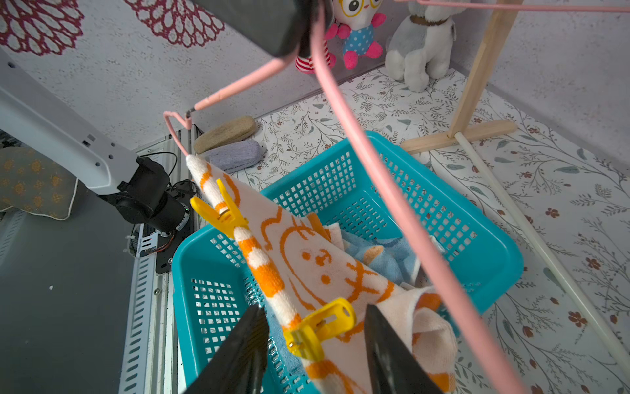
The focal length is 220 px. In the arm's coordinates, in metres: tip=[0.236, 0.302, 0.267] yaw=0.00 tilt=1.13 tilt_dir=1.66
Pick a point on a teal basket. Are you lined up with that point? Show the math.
Teal basket: pixel (329, 187)
Where the gripper would land if lowered straight down: (347, 356)
Error right in the picture ~ -0.008 m
Error up in the picture ~ 0.223 m
Picture right, in the arm's axes = (cos(yaw), sin(yaw)) = (cos(0.00), sin(0.00)) = (1.000, 0.000)
Picture up, in the arm's axes = (-sin(yaw), cos(yaw)) = (0.000, 1.000)
Move = error right * picture right + error up * picture up = -0.008 * (1.000, 0.000) + 0.223 * (0.000, 1.000) = (-0.008, 0.223) m
Target = tip + move = (0.236, 0.302) + (-0.008, 0.223) = (0.228, 0.525) m
Length of the move = sqrt((-0.008)**2 + 0.223**2) = 0.223 m
Lined up (within 0.02 m)? 0.223 >= 0.02, so no
